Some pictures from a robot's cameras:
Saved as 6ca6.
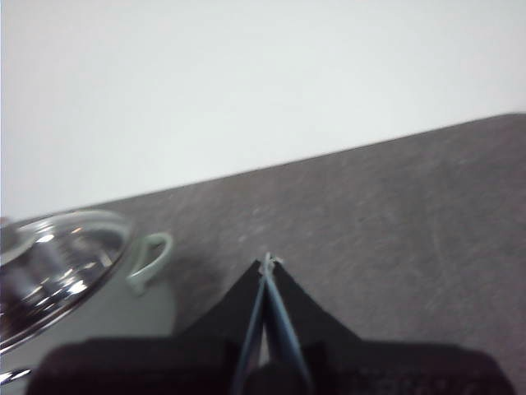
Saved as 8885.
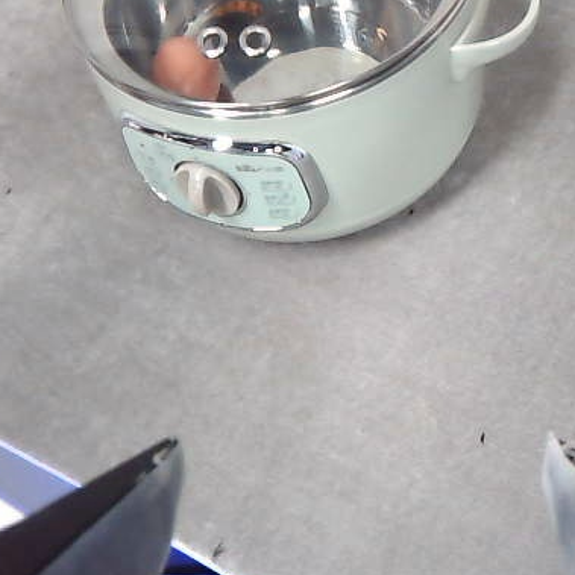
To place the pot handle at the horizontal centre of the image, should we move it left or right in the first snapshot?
Right.
